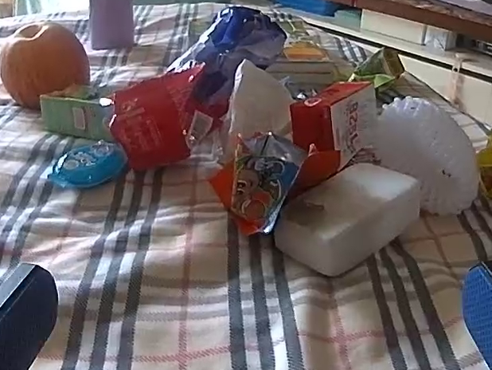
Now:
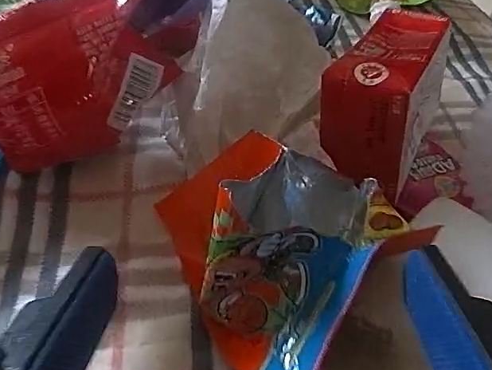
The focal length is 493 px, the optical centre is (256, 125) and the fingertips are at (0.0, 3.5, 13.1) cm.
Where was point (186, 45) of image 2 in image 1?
[224, 110]
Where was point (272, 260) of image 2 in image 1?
[263, 175]
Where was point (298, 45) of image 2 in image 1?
[279, 98]
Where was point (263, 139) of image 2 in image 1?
[260, 133]
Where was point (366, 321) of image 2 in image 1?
[312, 204]
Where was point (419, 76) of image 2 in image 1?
[340, 103]
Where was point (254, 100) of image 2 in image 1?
[259, 127]
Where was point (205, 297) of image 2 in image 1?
[233, 201]
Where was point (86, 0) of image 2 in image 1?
[172, 79]
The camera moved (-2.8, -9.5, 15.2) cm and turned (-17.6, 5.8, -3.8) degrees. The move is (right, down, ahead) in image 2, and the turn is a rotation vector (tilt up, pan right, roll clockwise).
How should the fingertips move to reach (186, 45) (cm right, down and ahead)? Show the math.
Same point in image 1: (224, 110)
Lens distortion: small
Corrected for the turn = (224, 110) rotated by (17.6, -5.8, 3.8) degrees = (176, -53)
Disparity in y = -53 - 45 = -98 px
Pixels from centre = -53 - 125 = -178 px
Depth = (focal length · move down - pixels from centre · move ahead) / disparity = (493 · (-9.5) - (-178) · 15.2) / (-98) = (-4683.5 - (-2705.6)) / (-98) = -1977.9 / (-98) = 20.2 cm
Right of the camera = (x - centre x) · depth / focal length = (186 - 256) · 20.2 / 493 = -2.9 cm
Down from the camera = (y - centre y) · depth / focal length = (45 - 125) · 20.2 / 493 = -3.3 cm
Offset = (right, down, depth) - fingertips = (-2.9, -3.3, 20.2) - (0.0, 3.5, 13.1) = (-2.9, -6.8, 7.1) cm
Between the fingers? no
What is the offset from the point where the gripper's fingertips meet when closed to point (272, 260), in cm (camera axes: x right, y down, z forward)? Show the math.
Same point in image 1: (263, 175)
Lens distortion: small
Corrected for the turn = (263, 175) rotated by (17.6, -5.8, 3.8) degrees = (214, 20)
Disparity in y = 20 - 260 = -240 px
Pixels from centre = 20 - 125 = -105 px
Depth = (focal length · move down - pixels from centre · move ahead) / disparity = (493 · (-9.5) - (-105) · 15.2) / (-240) = (-4683.5 - (-1596)) / (-240) = -3087.5 / (-240) = 12.9 cm
Right of the camera = (x - centre x) · depth / focal length = (272 - 256) · 12.9 / 493 = 0.4 cm
Down from the camera = (y - centre y) · depth / focal length = (260 - 125) · 12.9 / 493 = 3.5 cm
Offset = (right, down, depth) - fingertips = (0.4, 3.5, 12.9) - (0.0, 3.5, 13.1) = (0.4, 0.0, -0.2) cm
Between the fingers? yes
